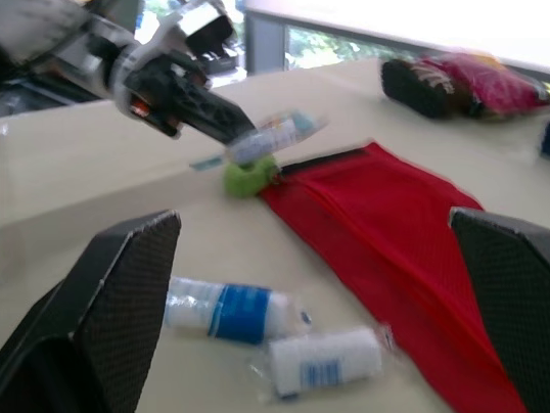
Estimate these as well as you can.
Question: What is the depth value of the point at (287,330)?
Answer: approx. 26.2 cm

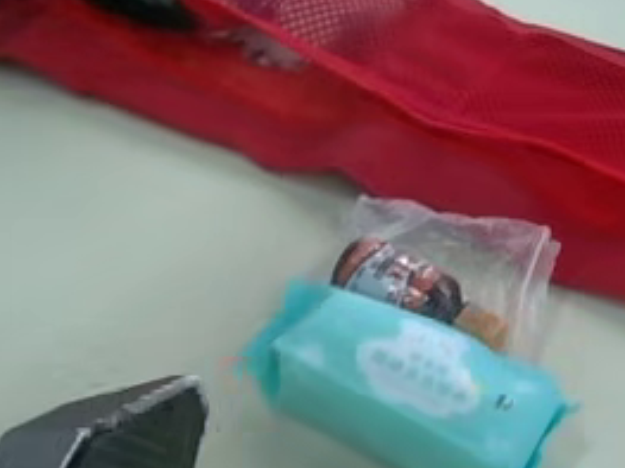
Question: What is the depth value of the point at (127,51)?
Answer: approx. 42.4 cm

